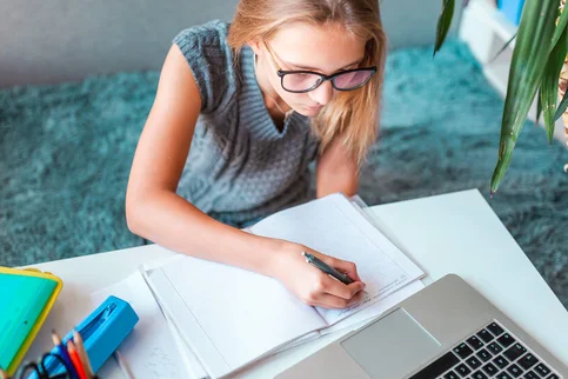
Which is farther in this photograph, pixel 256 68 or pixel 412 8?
pixel 412 8

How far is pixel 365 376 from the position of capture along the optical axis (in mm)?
697

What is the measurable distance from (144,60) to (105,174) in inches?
16.2

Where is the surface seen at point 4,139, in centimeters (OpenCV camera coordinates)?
(-73, -13, 166)

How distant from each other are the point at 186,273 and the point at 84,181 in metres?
0.85

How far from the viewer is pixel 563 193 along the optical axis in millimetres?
1603

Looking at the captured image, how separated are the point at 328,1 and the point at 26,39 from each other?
1172 millimetres

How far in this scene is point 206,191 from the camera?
1.23m

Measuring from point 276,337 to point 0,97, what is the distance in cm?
132

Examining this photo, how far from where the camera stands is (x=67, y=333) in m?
0.74

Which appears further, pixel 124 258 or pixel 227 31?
pixel 227 31

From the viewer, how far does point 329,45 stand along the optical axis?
0.79 m

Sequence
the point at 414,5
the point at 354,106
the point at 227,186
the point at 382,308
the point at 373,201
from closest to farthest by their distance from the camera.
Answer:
the point at 382,308 → the point at 354,106 → the point at 227,186 → the point at 373,201 → the point at 414,5

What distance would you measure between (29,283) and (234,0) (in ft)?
3.81

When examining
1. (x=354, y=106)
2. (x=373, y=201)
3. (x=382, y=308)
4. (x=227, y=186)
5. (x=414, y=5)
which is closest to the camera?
(x=382, y=308)

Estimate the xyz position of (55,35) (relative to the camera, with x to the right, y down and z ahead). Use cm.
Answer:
(-61, -41, 170)

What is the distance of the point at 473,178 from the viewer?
64.8 inches

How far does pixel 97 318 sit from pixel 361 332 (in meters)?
0.31

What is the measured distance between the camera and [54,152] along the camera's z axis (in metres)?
1.64

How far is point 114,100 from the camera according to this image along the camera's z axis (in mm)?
1776

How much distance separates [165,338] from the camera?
74 centimetres

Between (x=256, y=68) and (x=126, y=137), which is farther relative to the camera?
(x=126, y=137)

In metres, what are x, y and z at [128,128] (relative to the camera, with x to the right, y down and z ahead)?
(-0.42, -0.16, 1.71)
